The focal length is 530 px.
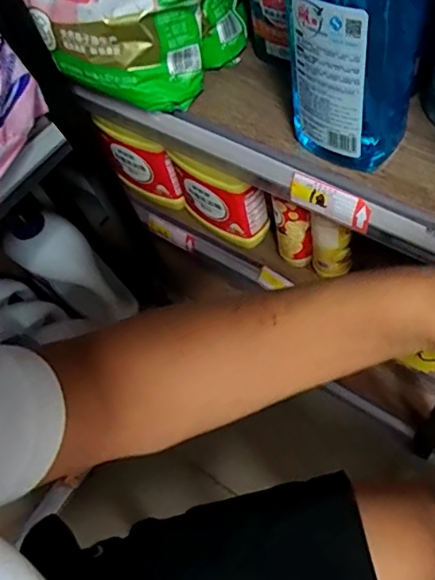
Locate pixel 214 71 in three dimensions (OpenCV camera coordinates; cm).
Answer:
(-0.2, -27.3, 64.4)

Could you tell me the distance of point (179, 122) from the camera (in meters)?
0.632

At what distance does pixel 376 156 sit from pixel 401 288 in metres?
0.302

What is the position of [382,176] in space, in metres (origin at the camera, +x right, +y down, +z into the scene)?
(0.172, -0.118, 0.523)

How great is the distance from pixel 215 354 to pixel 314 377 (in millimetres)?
60

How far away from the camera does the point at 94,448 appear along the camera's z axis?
0.348 metres

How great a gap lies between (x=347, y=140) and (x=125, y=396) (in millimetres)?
320

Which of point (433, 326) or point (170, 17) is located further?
point (170, 17)

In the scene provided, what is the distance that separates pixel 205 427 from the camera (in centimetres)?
34.5

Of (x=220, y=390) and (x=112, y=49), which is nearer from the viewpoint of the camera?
(x=220, y=390)

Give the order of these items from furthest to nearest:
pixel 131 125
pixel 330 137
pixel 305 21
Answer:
pixel 131 125
pixel 330 137
pixel 305 21

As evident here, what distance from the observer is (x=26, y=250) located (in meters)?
0.994

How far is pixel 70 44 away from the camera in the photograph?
575 mm

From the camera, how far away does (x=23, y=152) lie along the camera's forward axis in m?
0.648

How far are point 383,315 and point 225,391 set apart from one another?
111mm

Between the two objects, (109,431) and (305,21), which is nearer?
(109,431)

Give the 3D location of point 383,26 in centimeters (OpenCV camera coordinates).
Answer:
(13.3, -21.0, 39.5)

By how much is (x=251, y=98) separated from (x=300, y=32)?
18.5cm

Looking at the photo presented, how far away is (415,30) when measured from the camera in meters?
0.418

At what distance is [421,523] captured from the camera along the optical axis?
0.382 metres

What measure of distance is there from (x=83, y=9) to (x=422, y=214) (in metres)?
0.395

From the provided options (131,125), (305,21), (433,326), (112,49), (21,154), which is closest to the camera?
(433,326)

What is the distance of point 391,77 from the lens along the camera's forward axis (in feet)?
1.448
